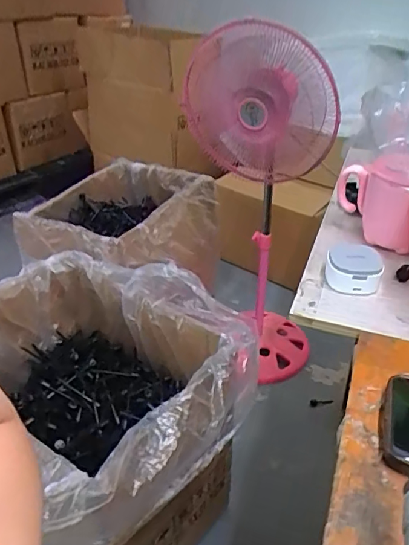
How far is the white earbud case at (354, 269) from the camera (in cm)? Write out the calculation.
Opposite edges: (324, 269), (384, 269)
True size ≈ 6.0 cm
Apparent size = 384 − 324 = 60 px
Focal length ≈ 480 px
Distance from the camera = focal length × true size ÷ apparent size = 480 × 6.0 ÷ 60 = 48.0 cm
